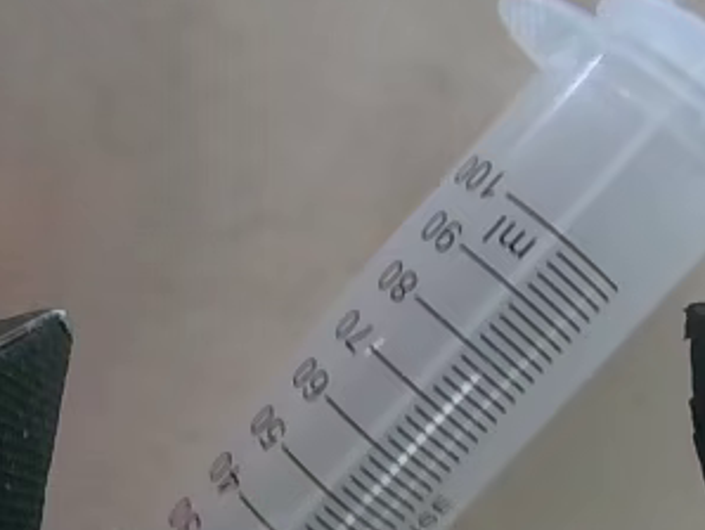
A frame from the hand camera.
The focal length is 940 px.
Measured from the camera, point [41, 74] sits behind the syringe at [443, 408] by 40 mm.
A string stretched from point [474, 372] to the syringe at [443, 408] would measure 6 mm.
The estimated depth of point [474, 372] from the camera is 123 mm.
